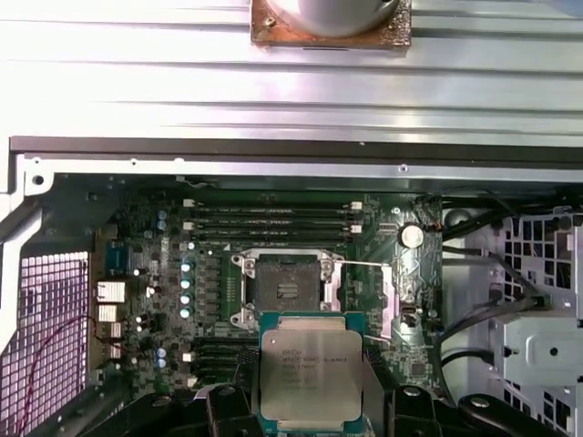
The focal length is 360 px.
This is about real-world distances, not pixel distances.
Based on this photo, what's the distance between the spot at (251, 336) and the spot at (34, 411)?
About 16.5 centimetres apart.

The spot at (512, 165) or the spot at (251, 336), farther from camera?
The spot at (251, 336).

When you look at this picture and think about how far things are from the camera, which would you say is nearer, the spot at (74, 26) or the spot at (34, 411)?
Going with the spot at (34, 411).

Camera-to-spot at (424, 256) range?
About 33.6 centimetres from the camera.

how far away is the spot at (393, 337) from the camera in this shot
Its depth is about 33.3 centimetres.

